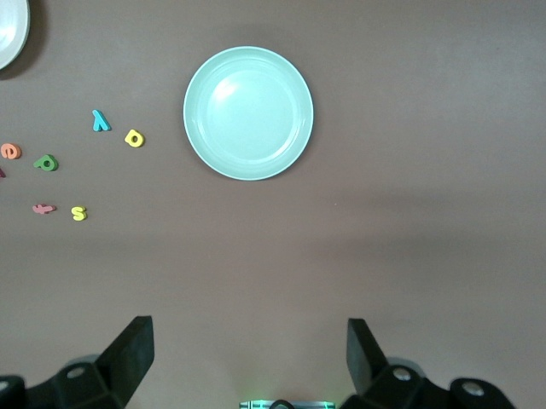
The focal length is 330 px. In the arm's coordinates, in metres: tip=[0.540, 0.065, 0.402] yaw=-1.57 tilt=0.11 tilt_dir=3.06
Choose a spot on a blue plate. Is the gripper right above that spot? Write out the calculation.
Blue plate: pixel (247, 102)
Spot straight below the gripper: (268, 186)
Gap right in the image ≈ -0.029 m
Gap up in the image ≈ 0.137 m
Image right, in the arm's axes = (cos(yaw), sin(yaw)) = (cos(-1.57), sin(-1.57)) = (0.001, -1.000)
Image up, in the arm's axes = (-sin(yaw), cos(yaw)) = (1.000, 0.001)
Move = gap right * image right + gap up * image up = -0.029 * (0.001, -1.000) + 0.137 * (1.000, 0.001) = (0.137, 0.029) m
Goal = tip + move = (0.540, 0.065) + (0.137, 0.029) = (0.677, 0.094) m
Distance to move = sqrt(0.137^2 + 0.029^2) = 0.140 m
Lined up (within 0.02 m)? 0.140 >= 0.02, so no
